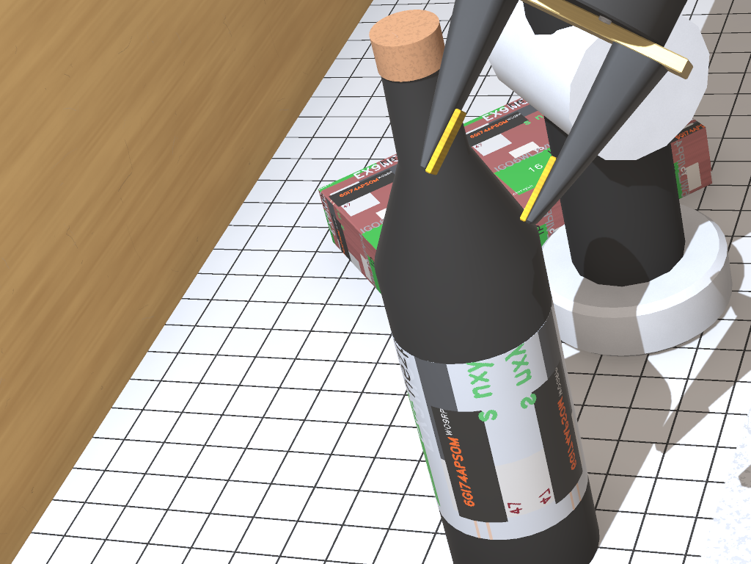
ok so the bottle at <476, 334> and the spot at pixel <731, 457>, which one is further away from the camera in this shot The spot at pixel <731, 457>
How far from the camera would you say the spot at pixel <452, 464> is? 89.6 cm
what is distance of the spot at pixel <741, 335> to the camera 106.2 cm
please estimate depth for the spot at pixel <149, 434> 110.6 cm
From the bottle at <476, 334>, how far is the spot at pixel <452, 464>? 8.3 cm
